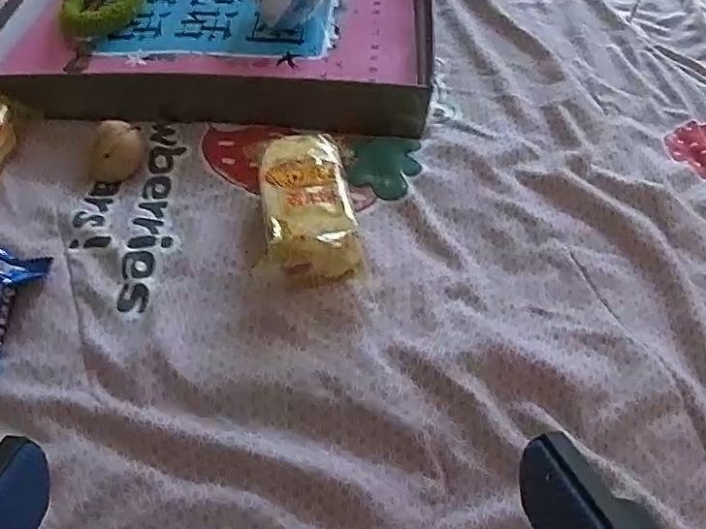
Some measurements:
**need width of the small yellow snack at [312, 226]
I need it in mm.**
37 mm

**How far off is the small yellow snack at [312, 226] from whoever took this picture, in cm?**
24.1 cm

